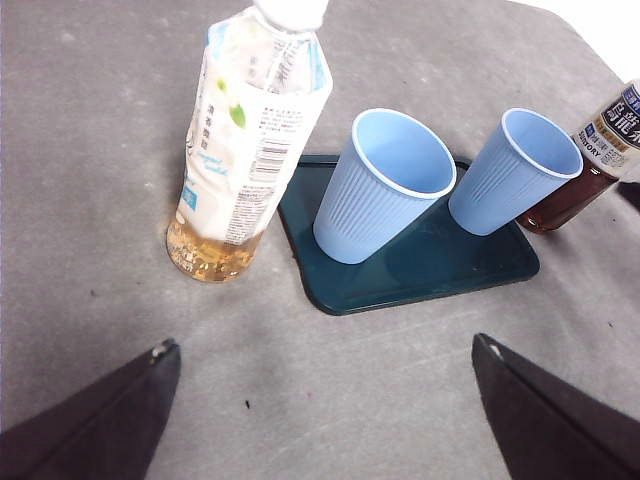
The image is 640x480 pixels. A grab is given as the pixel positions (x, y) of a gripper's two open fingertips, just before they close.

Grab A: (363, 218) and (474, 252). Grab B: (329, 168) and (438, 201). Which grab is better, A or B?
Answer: B

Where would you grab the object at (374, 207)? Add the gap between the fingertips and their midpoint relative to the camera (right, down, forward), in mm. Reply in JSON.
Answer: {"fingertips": [[329, 161], [437, 204]], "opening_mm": 90, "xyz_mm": [43, -42, 337]}

